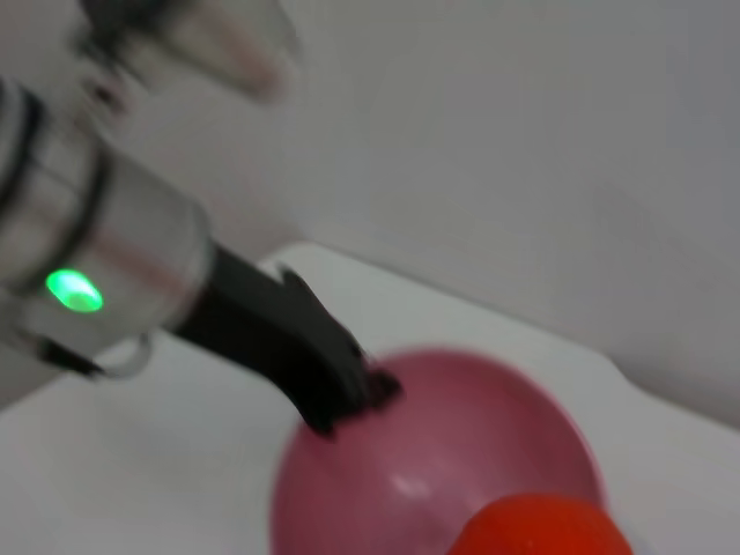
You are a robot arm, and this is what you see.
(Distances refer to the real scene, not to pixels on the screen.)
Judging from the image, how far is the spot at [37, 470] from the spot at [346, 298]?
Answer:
~11.2 in
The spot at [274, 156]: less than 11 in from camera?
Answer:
no
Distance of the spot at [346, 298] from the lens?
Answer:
~25.5 in
